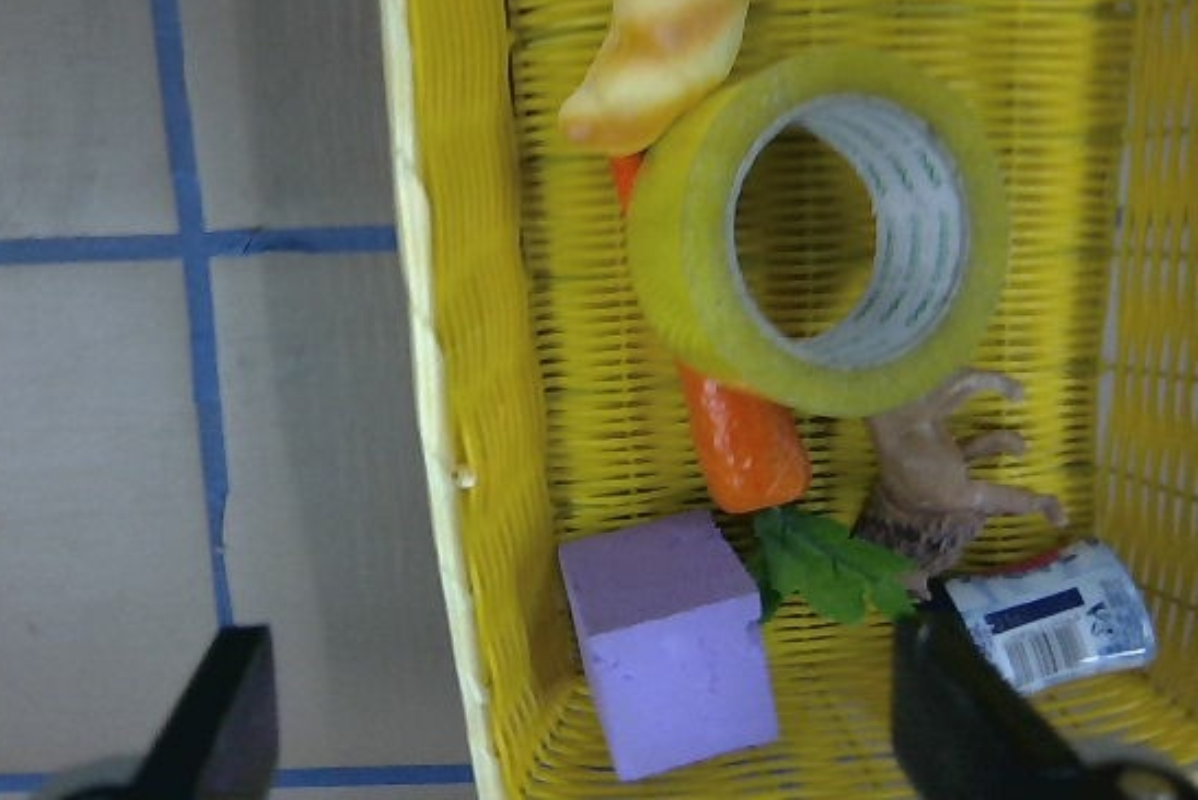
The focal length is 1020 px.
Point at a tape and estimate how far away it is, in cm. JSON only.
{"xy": [894, 121], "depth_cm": 31.2}
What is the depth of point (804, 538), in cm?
36.0
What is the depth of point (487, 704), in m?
0.34
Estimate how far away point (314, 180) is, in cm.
36.9
